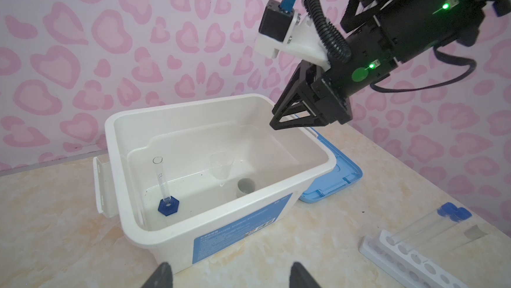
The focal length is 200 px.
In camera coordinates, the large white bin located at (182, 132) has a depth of 40.0 centimetres.
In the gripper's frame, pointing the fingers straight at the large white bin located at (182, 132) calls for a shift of 8.9 centimetres to the left and 4.3 centimetres down.
